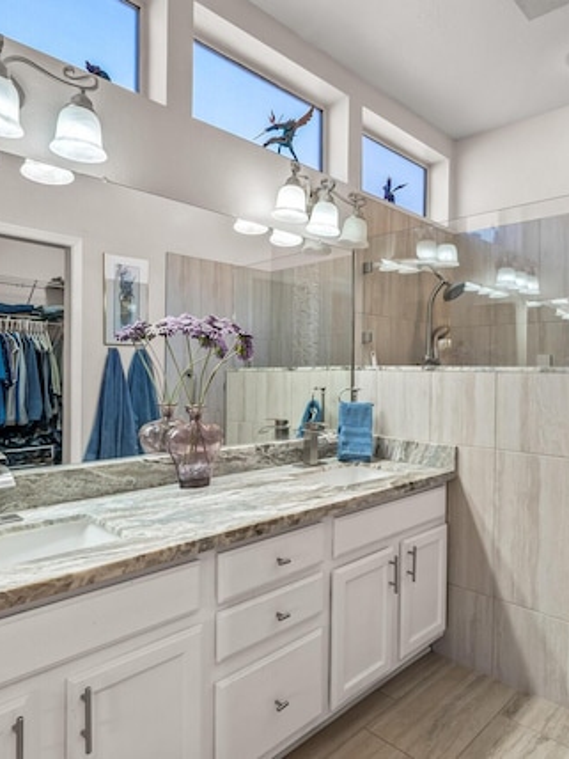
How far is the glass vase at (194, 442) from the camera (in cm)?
187.7
